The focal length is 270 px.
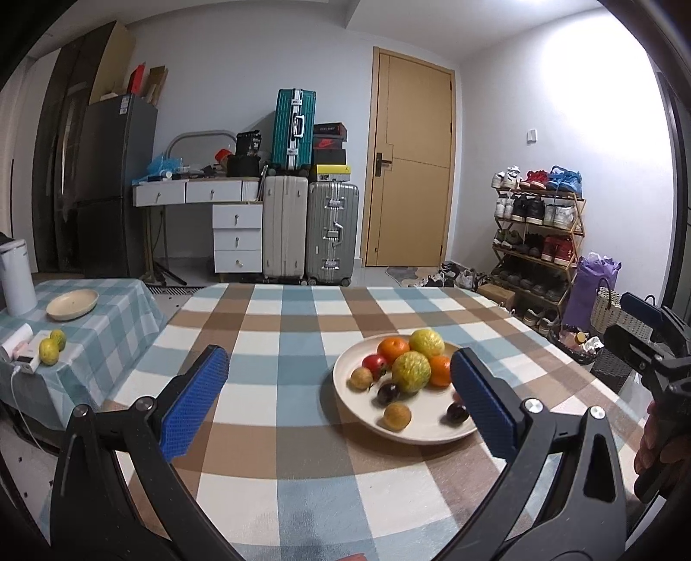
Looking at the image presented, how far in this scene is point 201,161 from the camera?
73.37 inches

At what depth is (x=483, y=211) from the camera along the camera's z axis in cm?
216.3

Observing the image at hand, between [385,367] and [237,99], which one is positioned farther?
[237,99]

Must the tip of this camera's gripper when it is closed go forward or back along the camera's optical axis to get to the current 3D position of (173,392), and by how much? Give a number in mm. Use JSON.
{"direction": "back", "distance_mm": 62}

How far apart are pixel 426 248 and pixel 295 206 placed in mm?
1515

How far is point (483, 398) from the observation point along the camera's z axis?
0.246 ft

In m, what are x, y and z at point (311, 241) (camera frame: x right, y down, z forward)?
(-0.186, -0.201, 1.825)

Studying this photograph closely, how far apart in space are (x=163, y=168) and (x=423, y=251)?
2.506 meters

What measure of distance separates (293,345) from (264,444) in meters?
0.183

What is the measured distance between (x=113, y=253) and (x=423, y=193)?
9.109 feet

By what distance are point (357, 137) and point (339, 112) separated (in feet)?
0.917

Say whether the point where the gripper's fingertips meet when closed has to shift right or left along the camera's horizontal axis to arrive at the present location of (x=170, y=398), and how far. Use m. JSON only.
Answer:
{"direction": "left", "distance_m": 0.054}

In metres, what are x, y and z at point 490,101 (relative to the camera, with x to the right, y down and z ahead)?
(1.436, -1.593, 1.822)

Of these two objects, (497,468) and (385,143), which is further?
(385,143)

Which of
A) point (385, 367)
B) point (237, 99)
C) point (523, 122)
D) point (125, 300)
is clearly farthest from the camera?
point (237, 99)

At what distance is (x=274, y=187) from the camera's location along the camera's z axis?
1668 millimetres

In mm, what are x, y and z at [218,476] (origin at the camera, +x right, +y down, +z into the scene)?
(-101, 173, 155)

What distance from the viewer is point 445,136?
2323 mm

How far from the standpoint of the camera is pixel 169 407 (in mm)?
61

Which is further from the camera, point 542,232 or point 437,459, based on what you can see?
point 542,232

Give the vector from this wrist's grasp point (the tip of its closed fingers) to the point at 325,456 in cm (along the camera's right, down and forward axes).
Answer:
(-1.2, 13.4, 6.6)

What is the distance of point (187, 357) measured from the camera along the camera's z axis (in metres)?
0.310

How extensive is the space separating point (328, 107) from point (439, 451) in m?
2.424

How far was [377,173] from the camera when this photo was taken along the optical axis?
2.298m

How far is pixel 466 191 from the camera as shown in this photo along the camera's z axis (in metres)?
2.401

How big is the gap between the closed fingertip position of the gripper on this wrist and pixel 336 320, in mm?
345

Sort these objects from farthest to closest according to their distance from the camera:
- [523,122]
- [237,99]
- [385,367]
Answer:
[237,99]
[523,122]
[385,367]
